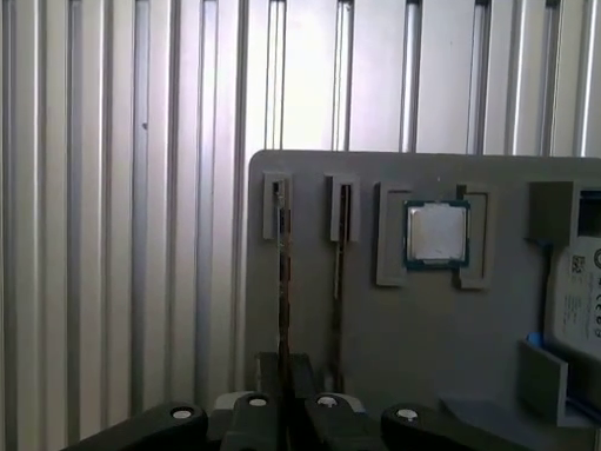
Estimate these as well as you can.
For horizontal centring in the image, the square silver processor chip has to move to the left.
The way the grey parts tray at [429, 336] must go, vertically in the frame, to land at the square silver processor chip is up.
